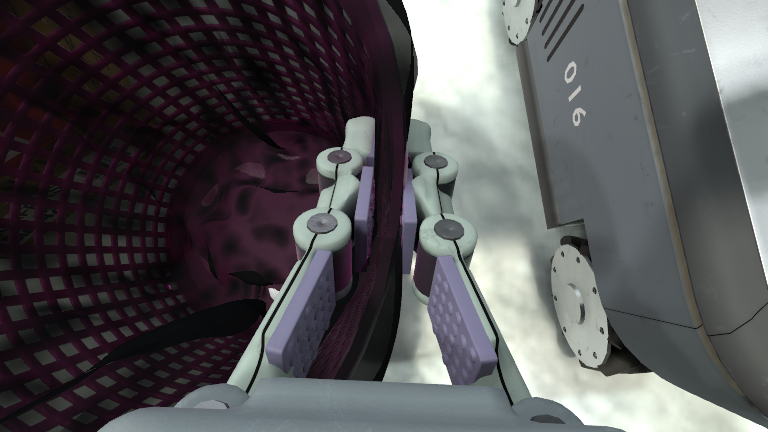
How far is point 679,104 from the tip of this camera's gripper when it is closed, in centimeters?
15.2

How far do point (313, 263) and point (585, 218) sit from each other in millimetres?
259

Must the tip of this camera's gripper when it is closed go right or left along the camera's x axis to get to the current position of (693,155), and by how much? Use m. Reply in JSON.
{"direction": "right", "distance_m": 0.145}

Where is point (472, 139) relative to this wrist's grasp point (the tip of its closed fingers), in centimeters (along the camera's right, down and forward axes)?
(10.2, -7.1, 29.8)

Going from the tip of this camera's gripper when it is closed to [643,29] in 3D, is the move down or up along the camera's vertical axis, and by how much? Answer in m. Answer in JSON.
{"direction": "up", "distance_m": 0.078}

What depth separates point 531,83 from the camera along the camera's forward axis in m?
0.351

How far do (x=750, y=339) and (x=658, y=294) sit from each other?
4.6 cm

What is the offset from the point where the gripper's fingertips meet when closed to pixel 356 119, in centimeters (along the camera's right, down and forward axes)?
(-1.1, -1.8, 0.3)

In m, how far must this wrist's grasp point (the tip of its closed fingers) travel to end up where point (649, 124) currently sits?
0.156

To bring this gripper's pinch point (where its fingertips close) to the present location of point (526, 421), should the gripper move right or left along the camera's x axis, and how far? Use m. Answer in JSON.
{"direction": "right", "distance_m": 0.019}

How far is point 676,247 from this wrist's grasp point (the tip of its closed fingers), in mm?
161

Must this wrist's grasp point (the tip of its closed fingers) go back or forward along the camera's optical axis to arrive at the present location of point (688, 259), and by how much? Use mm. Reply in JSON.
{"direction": "forward", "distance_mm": 41}

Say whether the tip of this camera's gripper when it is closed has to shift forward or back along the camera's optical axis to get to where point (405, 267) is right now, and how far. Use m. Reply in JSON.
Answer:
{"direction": "back", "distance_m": 0.027}

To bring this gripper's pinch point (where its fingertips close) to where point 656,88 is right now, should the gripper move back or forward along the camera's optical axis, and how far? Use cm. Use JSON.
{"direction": "forward", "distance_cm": 5.0}

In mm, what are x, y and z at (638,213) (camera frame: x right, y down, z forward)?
(147, -1, 218)

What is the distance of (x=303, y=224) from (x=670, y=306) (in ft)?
0.685

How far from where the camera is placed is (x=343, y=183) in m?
0.113

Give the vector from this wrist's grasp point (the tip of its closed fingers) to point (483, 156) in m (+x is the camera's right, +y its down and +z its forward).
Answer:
(0.114, -0.051, 0.294)

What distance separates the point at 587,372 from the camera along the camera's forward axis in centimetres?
39.5

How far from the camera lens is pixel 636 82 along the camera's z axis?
0.205m
